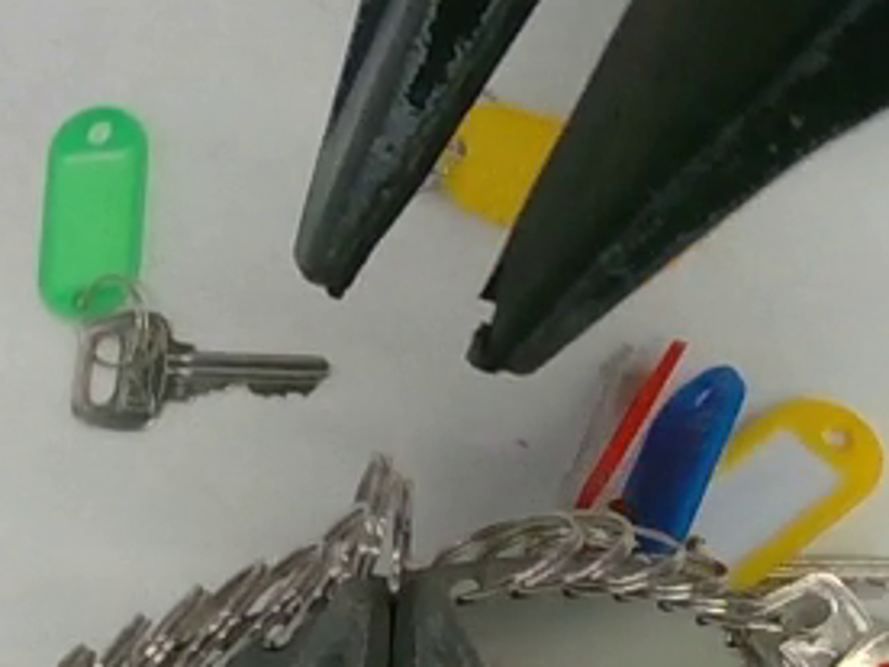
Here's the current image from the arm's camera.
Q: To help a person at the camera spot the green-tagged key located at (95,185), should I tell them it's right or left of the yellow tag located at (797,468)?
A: left
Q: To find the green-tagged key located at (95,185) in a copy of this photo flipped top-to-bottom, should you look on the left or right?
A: left
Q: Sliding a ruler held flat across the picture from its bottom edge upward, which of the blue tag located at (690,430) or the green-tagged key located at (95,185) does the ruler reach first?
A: the blue tag
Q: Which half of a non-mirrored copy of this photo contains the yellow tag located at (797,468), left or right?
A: right
